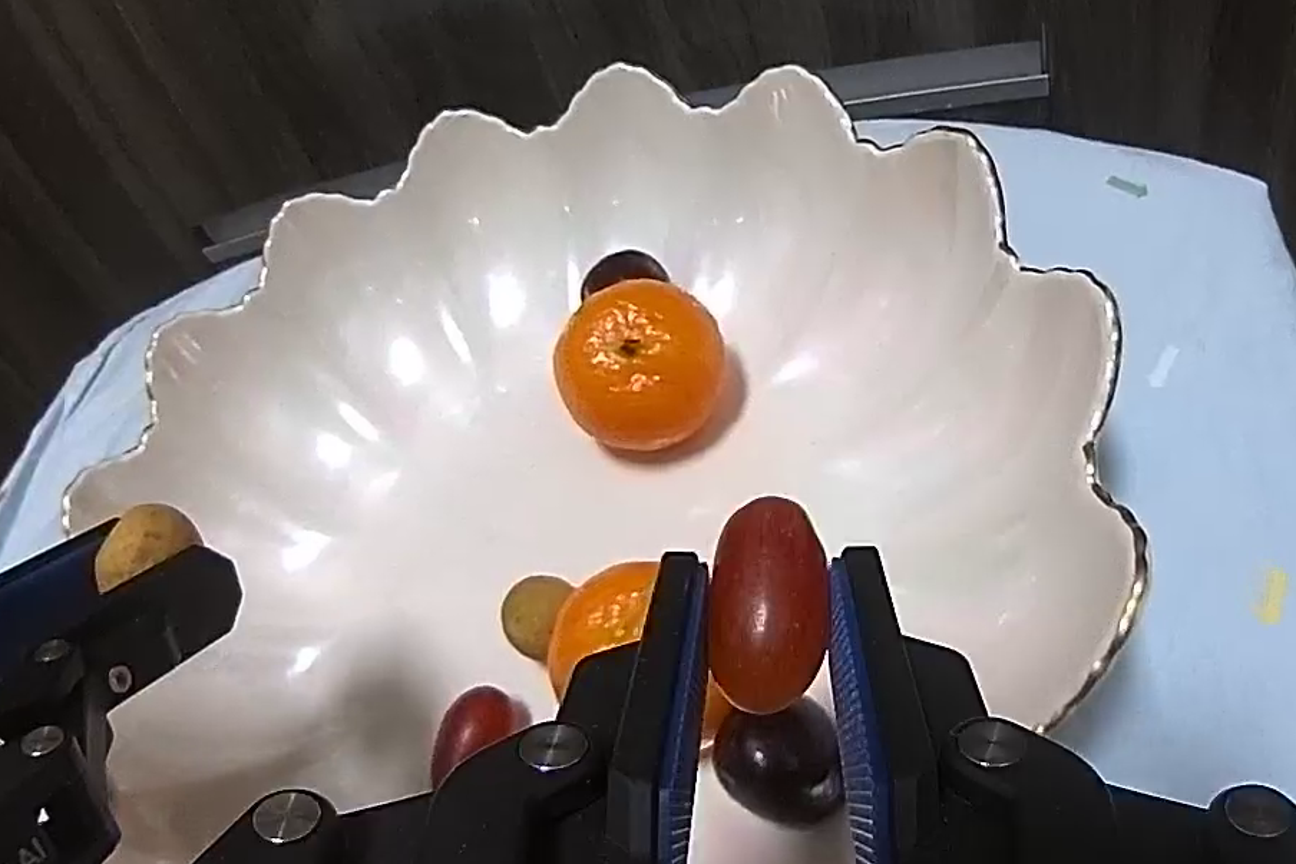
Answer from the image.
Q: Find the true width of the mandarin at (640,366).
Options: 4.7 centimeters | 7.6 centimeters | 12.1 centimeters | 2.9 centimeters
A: 4.7 centimeters
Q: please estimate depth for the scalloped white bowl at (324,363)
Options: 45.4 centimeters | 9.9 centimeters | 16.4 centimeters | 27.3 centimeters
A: 27.3 centimeters
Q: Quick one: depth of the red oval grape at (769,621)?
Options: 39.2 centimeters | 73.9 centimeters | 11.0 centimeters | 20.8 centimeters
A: 11.0 centimeters
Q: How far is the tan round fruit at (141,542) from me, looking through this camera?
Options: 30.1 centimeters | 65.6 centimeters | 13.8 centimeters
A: 13.8 centimeters
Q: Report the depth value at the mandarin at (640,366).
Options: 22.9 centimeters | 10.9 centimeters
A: 22.9 centimeters
